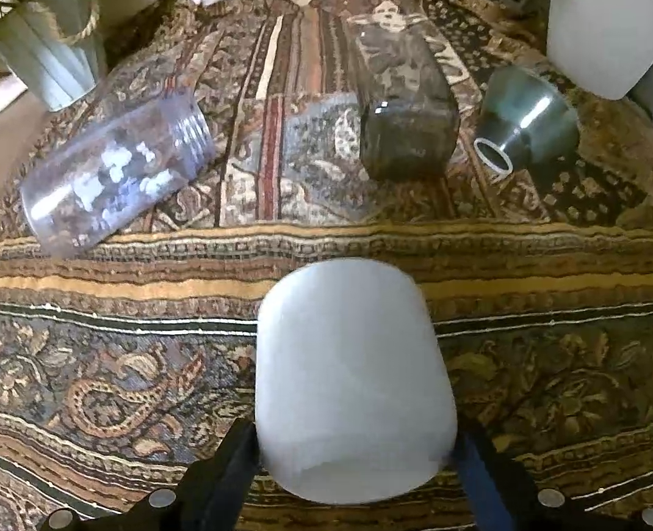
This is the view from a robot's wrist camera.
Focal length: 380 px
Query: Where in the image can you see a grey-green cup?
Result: (528,118)
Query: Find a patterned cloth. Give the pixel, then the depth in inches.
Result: (573,366), 6.3 inches
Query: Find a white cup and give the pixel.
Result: (351,377)
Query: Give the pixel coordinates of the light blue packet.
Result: not in the image
